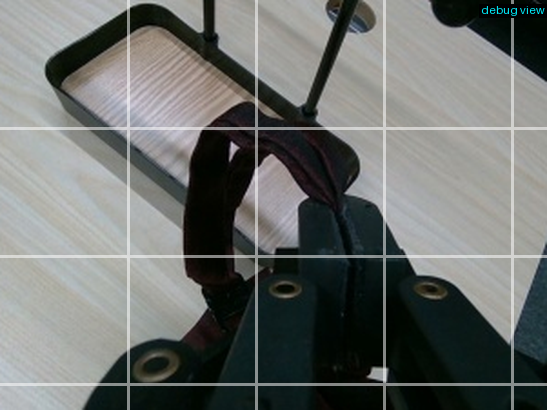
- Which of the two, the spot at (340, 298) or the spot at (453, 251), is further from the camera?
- The spot at (453, 251).
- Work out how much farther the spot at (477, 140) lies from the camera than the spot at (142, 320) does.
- 10.0 centimeters.
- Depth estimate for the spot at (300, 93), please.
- 32.0 centimeters.
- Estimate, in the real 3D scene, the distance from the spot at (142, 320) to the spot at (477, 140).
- 30.0 centimeters.
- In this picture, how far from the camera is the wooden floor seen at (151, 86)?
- 28.7 centimeters.
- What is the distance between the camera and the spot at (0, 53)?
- 28.8 centimeters.
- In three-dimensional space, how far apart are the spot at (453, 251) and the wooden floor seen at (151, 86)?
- 25.2 centimeters.
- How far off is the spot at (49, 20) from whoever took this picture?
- 30.5 centimeters.
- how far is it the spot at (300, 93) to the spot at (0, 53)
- 21.6 centimeters.
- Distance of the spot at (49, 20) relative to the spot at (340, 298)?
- 32.9 centimeters.
